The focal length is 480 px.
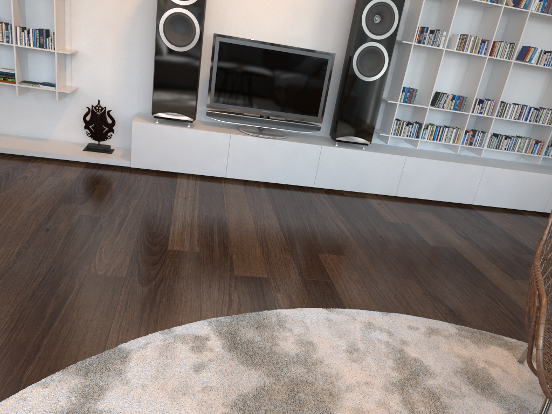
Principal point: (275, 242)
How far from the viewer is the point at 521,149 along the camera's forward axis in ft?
12.3

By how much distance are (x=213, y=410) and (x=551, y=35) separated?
3.79m

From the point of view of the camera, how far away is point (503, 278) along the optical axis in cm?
252

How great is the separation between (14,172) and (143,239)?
115cm

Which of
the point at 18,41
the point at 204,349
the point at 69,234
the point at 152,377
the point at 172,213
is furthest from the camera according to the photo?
the point at 18,41

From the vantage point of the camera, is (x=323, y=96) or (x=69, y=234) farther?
(x=323, y=96)

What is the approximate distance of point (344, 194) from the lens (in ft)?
11.5

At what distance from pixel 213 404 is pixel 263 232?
1.35 m

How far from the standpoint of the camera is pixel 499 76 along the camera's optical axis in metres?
3.54

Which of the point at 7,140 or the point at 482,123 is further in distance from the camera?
the point at 482,123

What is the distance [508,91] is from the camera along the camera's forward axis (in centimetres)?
374

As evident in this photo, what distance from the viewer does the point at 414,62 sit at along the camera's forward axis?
139 inches

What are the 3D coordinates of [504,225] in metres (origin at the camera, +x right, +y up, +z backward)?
(1.63, 0.12, -3.41)

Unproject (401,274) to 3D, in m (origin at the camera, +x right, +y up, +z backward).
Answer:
(0.63, -0.16, -2.37)

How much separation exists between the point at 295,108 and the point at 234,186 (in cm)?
71

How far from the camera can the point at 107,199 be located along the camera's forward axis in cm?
267

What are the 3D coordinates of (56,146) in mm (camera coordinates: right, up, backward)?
(-1496, 653, -3246)

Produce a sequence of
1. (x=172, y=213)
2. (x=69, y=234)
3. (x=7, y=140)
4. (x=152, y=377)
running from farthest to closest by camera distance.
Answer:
(x=7, y=140) > (x=172, y=213) > (x=69, y=234) > (x=152, y=377)

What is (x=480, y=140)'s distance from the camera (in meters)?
3.65

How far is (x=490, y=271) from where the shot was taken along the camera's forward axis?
258 centimetres

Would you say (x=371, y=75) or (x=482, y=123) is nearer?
(x=371, y=75)

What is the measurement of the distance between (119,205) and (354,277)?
4.38 feet

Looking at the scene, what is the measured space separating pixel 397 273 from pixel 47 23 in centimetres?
271
